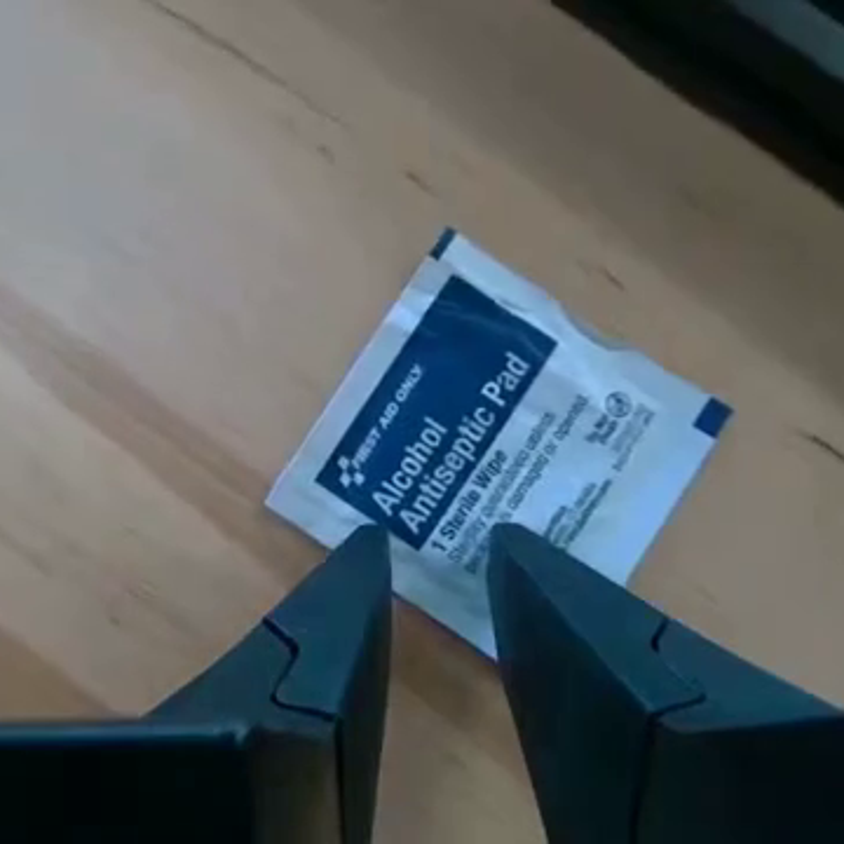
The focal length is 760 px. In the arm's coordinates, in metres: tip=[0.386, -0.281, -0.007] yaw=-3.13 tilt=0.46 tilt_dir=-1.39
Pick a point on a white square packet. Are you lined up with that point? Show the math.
White square packet: at (493, 446)
Where the gripper would land: (452, 553)
Gap right in the image: about 0.006 m
Gap up in the image: about 0.016 m
Image right, in the arm's axes = (cos(yaw), sin(yaw)) = (cos(-3.13), sin(-3.13)) = (-1.000, -0.012)
Image up, in the arm's axes = (-sin(yaw), cos(yaw)) = (0.012, -1.000)
Move = gap right * image right + gap up * image up = 0.006 * (-1.000, -0.012) + 0.016 * (0.012, -1.000) = (-0.006, -0.016) m
Goal = tip + move = (0.386, -0.281) + (-0.006, -0.016) = (0.380, -0.297) m
Length of the move = sqrt((-0.006)^2 + (-0.016)^2) = 0.017 m
Lined up (within 0.02 m)? 0.017 < 0.02, so yes
